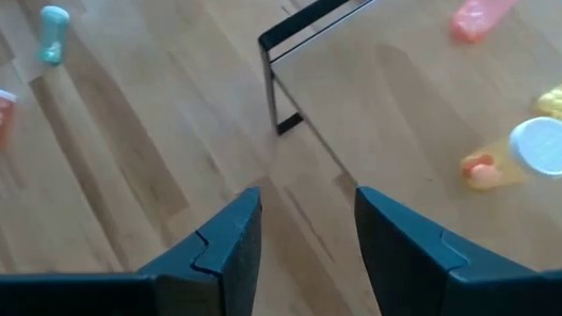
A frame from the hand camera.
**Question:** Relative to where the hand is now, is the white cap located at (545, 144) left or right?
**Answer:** right

